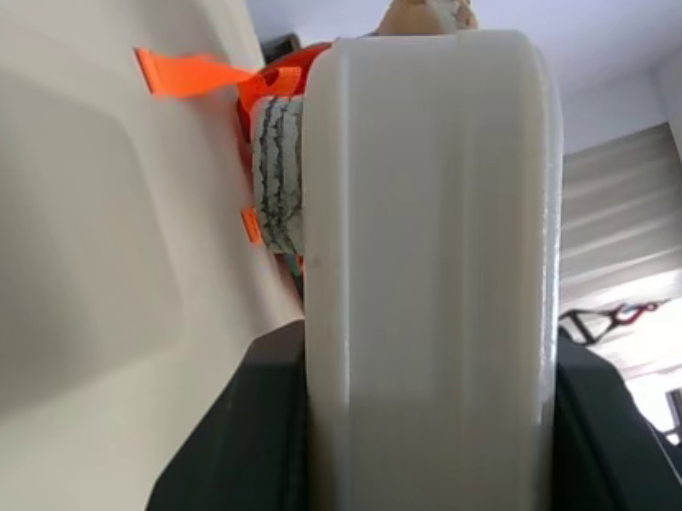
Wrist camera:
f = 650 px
<question>depth of the spot at pixel (505, 66)
Round it. Tell me briefly.</question>
<answer>Close to 3 in.</answer>
<question>What's the camera depth reading for the spot at pixel (307, 375)? Round it. Tell me briefly.</question>
<answer>About 3 in from the camera.</answer>
<question>Does the spot at pixel (323, 359) lie beyond 6 in of the camera?</question>
<answer>No</answer>
<question>Find the distance between the spot at pixel (400, 82) and the camera. Round it. Tell me briefly.</question>
<answer>Roughly 3 in.</answer>
